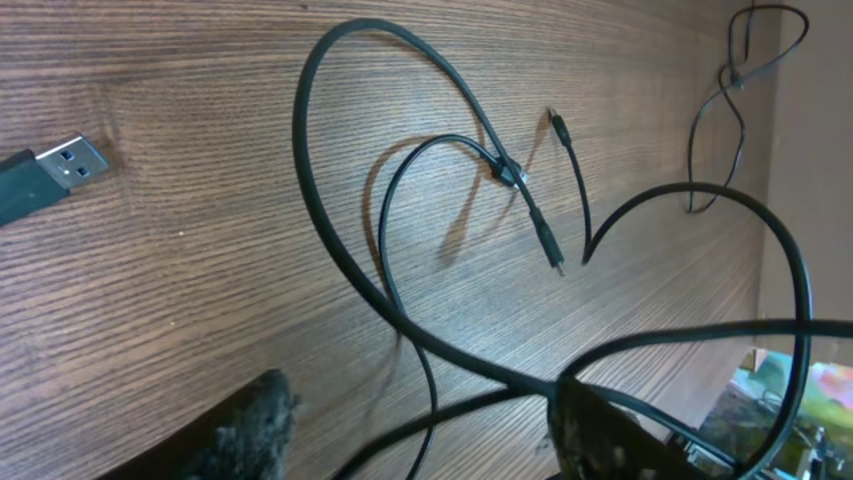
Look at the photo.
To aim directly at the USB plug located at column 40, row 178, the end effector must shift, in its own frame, up.
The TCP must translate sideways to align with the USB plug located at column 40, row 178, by 0.114 metres left.
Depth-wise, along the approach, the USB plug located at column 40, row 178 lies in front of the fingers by 0.052 metres.
